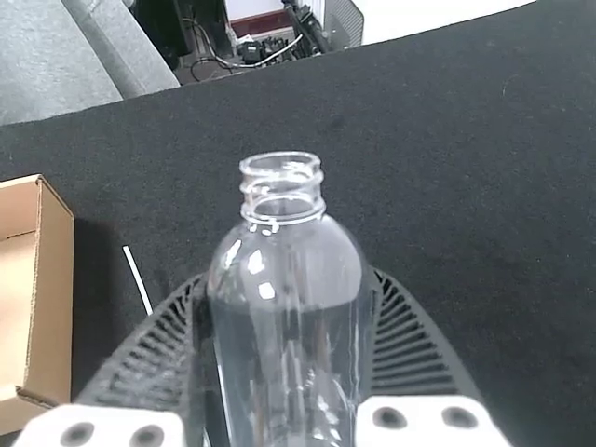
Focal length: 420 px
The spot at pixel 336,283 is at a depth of 0.109 m.
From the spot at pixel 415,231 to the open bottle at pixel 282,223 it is 0.196 m.
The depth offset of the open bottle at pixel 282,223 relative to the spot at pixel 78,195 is -0.236 m.
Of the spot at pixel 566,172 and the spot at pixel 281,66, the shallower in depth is the spot at pixel 566,172.
